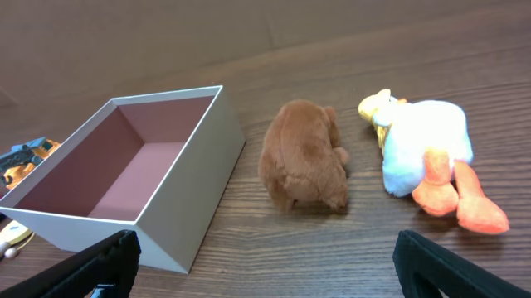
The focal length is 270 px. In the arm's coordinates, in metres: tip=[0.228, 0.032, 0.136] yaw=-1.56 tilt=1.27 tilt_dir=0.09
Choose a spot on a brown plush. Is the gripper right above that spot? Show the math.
Brown plush: at (303, 157)
Where the gripper would land: below the image
Error right in the image ≈ 0.014 m
Error up in the image ≈ 0.122 m
Image right, in the arm's axes = (cos(yaw), sin(yaw)) = (cos(-1.56), sin(-1.56)) = (0.011, -1.000)
Image up, in the arm's axes = (-sin(yaw), cos(yaw)) = (1.000, 0.011)
Move = error right · image right + error up · image up = 0.014 · (0.011, -1.000) + 0.122 · (1.000, 0.011) = (0.122, -0.013) m
New position = tip + move = (0.228, 0.032) + (0.122, -0.013) = (0.350, 0.019) m
Length of the move = √(0.122² + (-0.013)²) = 0.123 m
Lined up (within 0.02 m)? 0.123 ≥ 0.02, so no
